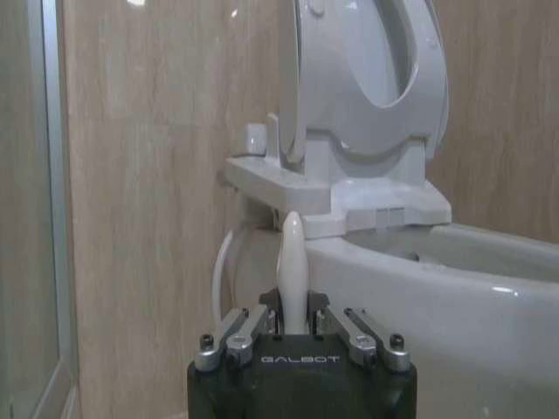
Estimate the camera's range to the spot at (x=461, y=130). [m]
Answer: Around 0.923 metres
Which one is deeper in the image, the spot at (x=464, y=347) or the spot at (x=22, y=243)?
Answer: The spot at (x=22, y=243)
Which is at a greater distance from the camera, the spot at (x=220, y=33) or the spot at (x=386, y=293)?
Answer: The spot at (x=220, y=33)
